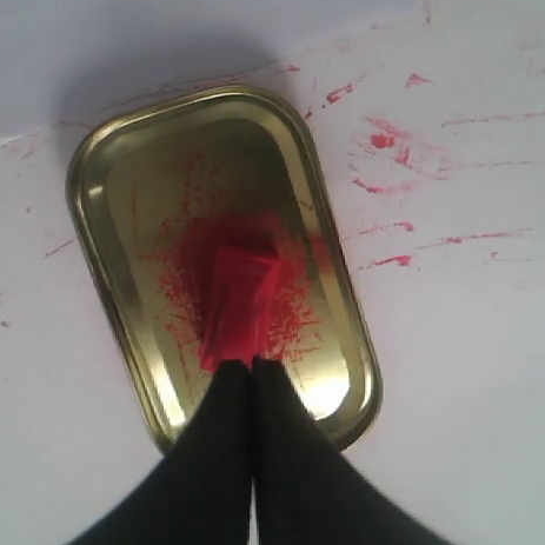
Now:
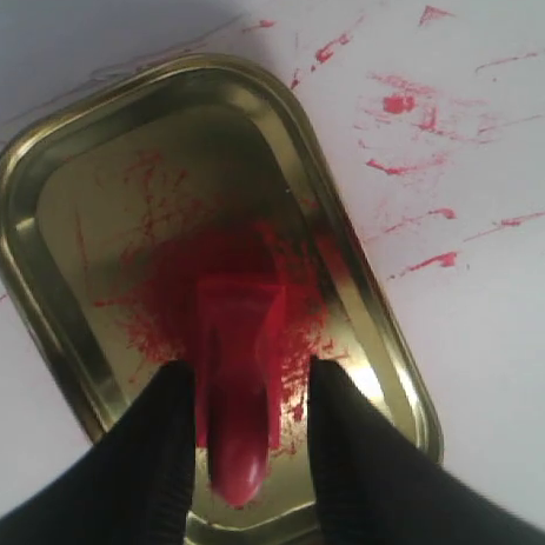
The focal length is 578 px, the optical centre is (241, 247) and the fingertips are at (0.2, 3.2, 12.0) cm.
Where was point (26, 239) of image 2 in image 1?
[95, 201]
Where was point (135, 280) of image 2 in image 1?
[170, 243]
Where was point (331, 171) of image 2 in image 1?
[325, 184]
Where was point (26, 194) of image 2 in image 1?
[99, 168]
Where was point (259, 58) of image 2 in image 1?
[285, 93]
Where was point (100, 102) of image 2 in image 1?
[163, 109]
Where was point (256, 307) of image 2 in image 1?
[256, 275]
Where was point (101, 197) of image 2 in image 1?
[154, 178]
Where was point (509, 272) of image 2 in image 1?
[448, 276]
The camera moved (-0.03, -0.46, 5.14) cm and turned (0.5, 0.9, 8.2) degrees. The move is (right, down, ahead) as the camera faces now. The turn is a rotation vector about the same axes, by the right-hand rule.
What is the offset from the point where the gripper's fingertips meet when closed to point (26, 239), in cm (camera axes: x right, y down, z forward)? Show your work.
Match in image 1: (95, 201)
Lens distortion: small
With the camera's turn undone = (95, 201) rotated by (-0.5, -0.9, -8.2) degrees = (81, 228)
Disparity in x = 81 - 26 = 55 px
Pixels from centre = 81 - 241 = -160 px
Depth = (focal length · move right - pixels from centre · move ahead) / disparity = (578 · (-0.03) - (-160) · 5.14) / 55 = (-17.34 - (-822.4)) / 55 = 805.06 / 55 = 14.6 cm
Right of the camera = (x - centre x) · depth / focal length = (26 - 241) · 14.6 / 578 = -5.4 cm
Down from the camera = (y - centre y) · depth / focal length = (239 - 247) · 14.6 / 578 = -0.2 cm
From the fingertips = (right, down, depth) - fingertips = (-5.4, -0.2, 14.6) - (0.2, 3.2, 12.0) = (-5.6, -3.4, 2.6) cm
Between the fingers? no
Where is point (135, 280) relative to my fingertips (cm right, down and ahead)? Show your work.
Match in image 1: (170, 243)
Lens distortion: small
With the camera's turn undone = (170, 243) rotated by (-0.5, -0.9, -8.2) degrees = (161, 259)
Disparity in x = 161 - 135 = 26 px
Pixels from centre = 161 - 241 = -80 px
Depth = (focal length · move right - pixels from centre · move ahead) / disparity = (578 · (-0.03) - (-80) · 5.14) / 26 = (-17.34 - (-411.2)) / 26 = 393.86 / 26 = 15.1 cm
Right of the camera = (x - centre x) · depth / focal length = (135 - 241) · 15.1 / 578 = -2.8 cm
Down from the camera = (y - centre y) · depth / focal length = (280 - 247) · 15.1 / 578 = 0.9 cm
From the fingertips = (right, down, depth) - fingertips = (-2.8, 0.9, 15.1) - (0.2, 3.2, 12.0) = (-3.0, -2.3, 3.1) cm
Between the fingers? no
